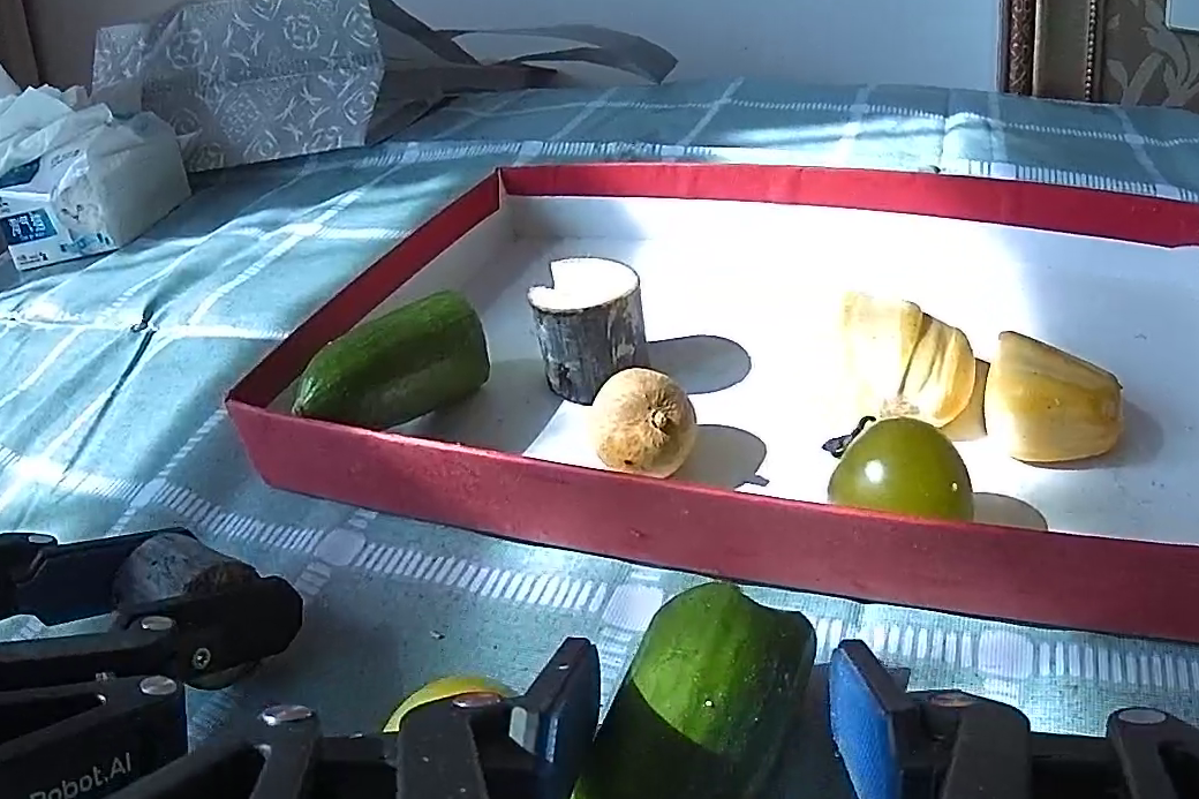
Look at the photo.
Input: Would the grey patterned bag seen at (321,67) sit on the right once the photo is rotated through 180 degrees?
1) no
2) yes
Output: 2
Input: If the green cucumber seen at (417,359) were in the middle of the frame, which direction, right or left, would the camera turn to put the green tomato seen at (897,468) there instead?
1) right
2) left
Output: 1
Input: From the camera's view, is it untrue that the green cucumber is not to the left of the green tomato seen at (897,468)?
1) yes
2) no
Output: 1
